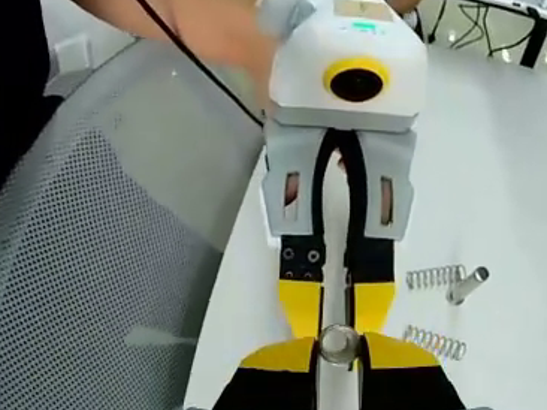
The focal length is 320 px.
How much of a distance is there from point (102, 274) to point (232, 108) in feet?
0.697

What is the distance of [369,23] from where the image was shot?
0.106 m

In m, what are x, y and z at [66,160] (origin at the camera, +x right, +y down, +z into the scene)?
(-0.158, -0.031, 0.201)

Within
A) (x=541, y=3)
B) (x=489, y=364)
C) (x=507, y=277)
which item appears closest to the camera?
(x=489, y=364)

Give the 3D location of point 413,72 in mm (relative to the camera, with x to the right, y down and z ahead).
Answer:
(56, -55, 114)

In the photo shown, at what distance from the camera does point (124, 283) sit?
0.770ft

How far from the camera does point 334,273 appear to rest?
0.867 feet

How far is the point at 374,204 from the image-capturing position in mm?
153

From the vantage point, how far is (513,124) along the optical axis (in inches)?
13.14

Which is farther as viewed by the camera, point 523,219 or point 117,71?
point 523,219

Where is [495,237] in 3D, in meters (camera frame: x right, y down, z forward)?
(0.214, 0.033, 0.253)

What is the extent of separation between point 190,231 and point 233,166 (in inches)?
3.37

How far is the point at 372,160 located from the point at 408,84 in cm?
4.8

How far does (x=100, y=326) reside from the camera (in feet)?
0.700

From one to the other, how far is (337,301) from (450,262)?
11.0 cm

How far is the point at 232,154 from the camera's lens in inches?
13.09

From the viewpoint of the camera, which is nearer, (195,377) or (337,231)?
(195,377)

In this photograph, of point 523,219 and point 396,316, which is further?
point 523,219

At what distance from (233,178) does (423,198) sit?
0.647 ft

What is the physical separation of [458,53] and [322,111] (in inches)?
18.88

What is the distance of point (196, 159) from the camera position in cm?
29.6

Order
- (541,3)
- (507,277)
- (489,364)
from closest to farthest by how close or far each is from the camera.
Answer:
(489,364), (507,277), (541,3)

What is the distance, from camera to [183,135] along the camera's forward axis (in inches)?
11.16
